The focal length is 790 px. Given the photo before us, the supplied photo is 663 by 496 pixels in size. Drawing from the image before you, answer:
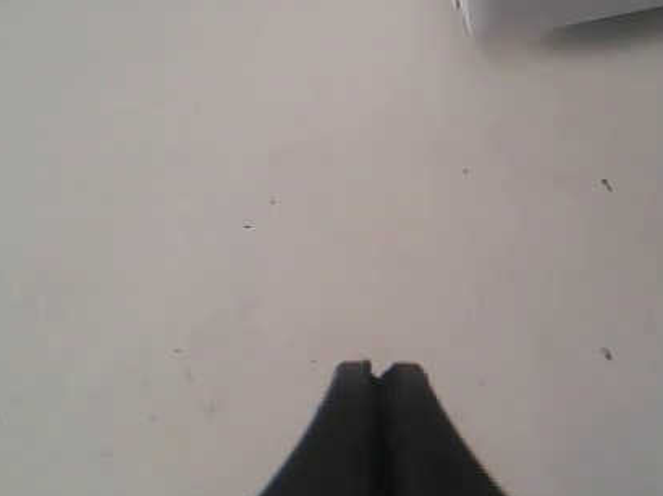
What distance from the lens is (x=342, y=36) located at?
1.363ft

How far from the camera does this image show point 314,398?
27.1 centimetres

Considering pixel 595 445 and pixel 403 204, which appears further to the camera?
pixel 403 204

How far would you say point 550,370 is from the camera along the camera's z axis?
26.0cm

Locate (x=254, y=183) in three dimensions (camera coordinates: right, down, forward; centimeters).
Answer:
(-3.4, -2.9, 35.1)

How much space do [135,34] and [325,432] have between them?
40.4cm

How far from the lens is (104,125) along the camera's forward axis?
40.2cm

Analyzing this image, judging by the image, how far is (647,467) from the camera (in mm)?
232

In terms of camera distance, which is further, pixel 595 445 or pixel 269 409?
pixel 269 409

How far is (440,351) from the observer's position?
273 millimetres

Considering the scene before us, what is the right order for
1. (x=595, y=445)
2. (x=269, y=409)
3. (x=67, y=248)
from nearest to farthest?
(x=595, y=445), (x=269, y=409), (x=67, y=248)

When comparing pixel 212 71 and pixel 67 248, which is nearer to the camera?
pixel 67 248

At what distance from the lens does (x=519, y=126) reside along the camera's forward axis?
343 mm

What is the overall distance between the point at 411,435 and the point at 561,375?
0.585 ft

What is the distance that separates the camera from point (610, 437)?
241 millimetres

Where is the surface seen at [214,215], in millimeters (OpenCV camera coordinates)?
(-50, -14, 342)

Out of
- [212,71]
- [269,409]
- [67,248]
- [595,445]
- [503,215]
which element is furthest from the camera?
[212,71]

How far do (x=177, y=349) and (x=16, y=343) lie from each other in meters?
0.066

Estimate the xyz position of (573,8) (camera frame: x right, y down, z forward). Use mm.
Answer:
(107, -106, 345)

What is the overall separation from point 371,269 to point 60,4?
31.0 centimetres

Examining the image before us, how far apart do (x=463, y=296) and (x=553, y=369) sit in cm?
4.3

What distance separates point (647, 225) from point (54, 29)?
14.10 inches

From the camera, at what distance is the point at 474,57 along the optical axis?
15.08 inches
